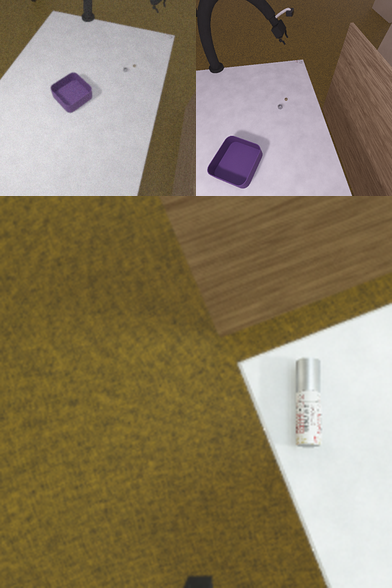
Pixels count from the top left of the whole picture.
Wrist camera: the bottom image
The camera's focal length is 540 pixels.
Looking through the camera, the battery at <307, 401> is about 299 millimeters away.
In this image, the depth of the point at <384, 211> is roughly 842 millimeters.
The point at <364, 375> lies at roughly 310 millimeters from the camera.
